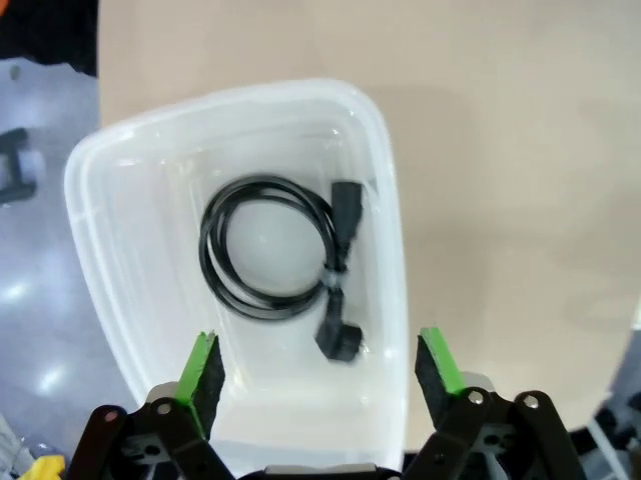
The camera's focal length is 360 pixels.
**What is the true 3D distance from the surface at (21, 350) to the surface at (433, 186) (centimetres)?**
Best guess: 251.5 cm.

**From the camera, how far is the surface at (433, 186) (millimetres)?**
Depth: 294 mm.

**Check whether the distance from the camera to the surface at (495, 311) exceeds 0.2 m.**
yes

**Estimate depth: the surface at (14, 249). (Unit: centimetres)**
Estimated at 143.0 cm.

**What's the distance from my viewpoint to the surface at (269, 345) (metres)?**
That's 0.356 m.

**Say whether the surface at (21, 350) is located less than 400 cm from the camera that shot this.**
yes

